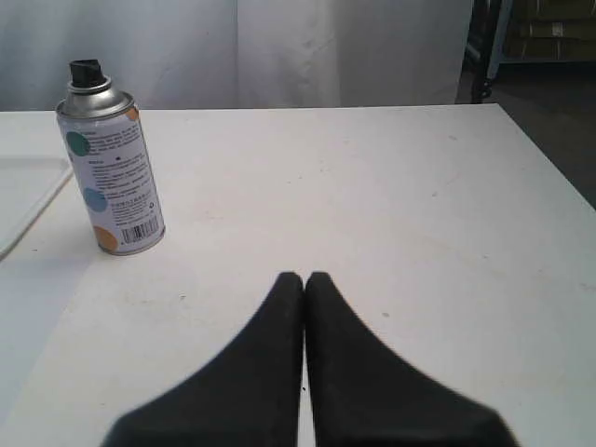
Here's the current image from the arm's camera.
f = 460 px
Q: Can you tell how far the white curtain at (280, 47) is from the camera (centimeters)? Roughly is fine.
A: 80 cm.
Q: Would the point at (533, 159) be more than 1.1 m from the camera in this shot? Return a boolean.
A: False
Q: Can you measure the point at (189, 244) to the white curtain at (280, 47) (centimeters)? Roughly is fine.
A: 49 cm.
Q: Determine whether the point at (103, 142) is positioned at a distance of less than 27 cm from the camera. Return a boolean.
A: False
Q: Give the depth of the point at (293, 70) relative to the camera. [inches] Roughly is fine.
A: 32 in.
